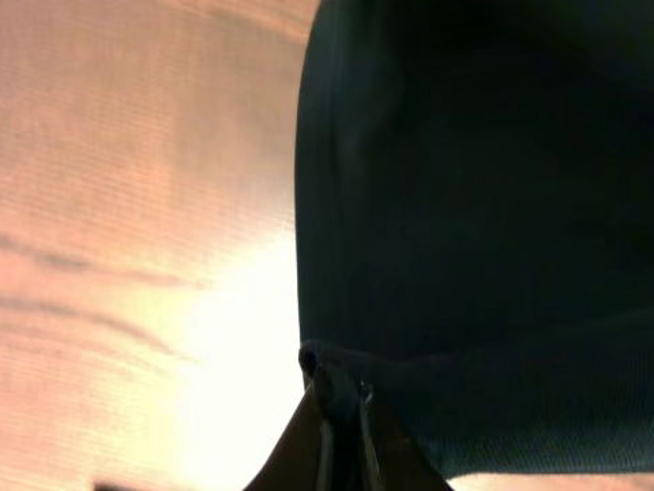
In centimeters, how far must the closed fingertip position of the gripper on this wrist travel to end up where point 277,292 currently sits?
23.9

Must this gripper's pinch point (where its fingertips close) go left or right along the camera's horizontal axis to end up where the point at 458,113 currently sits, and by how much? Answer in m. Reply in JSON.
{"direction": "right", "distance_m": 0.084}

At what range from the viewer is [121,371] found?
1.168 feet

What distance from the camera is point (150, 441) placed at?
0.368 meters

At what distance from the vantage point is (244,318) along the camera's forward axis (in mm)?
337

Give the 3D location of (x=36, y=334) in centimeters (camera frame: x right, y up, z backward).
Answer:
(-22.8, -7.0, -35.5)

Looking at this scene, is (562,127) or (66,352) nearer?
(562,127)

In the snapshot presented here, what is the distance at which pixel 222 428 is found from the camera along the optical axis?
36.0cm

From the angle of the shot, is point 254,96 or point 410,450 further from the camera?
point 254,96

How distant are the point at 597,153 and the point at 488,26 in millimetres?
109

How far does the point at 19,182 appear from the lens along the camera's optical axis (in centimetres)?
32.8

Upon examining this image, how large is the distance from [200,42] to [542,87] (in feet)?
0.752

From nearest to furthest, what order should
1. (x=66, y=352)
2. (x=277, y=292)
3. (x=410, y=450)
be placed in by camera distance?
(x=410, y=450), (x=277, y=292), (x=66, y=352)

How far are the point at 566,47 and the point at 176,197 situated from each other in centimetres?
28.6

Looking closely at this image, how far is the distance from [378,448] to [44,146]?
345 millimetres

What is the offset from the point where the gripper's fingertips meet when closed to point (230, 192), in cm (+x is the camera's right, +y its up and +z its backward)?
(-7.1, 7.1, -22.2)

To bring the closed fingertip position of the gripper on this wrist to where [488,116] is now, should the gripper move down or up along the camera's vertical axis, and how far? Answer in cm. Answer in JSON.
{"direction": "up", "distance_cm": 11.9}

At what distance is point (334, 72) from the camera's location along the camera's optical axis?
0.296 metres

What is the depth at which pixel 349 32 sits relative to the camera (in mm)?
292

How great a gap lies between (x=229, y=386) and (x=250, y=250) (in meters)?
0.112

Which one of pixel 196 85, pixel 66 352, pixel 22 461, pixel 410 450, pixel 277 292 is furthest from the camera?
pixel 22 461

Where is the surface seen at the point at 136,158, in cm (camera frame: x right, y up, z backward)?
(-13.4, 6.1, -31.7)

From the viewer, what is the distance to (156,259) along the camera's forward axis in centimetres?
33.3

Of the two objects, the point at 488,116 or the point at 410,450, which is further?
the point at 488,116

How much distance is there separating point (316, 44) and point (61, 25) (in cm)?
17.1

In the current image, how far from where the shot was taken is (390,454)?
0.063 meters

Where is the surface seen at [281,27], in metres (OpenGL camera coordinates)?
(-0.030, 0.143, -0.291)
